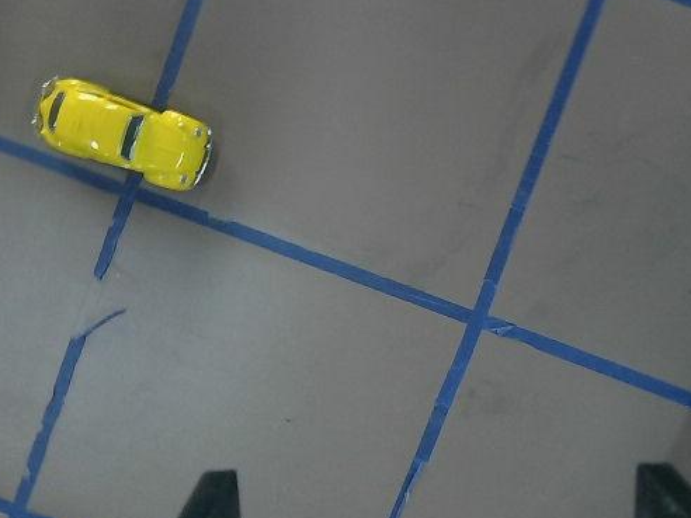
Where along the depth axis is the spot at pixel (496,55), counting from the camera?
Maybe 41.2 centimeters.
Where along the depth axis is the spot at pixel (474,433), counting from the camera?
Maybe 43.6 centimeters.
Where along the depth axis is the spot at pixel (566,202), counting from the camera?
Maybe 41.6 centimeters.
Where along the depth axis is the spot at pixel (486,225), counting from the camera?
Maybe 42.2 centimeters.
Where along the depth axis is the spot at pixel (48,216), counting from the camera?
Maybe 45.5 centimeters.
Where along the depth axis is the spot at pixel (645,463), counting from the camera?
Maybe 42.6 centimeters.
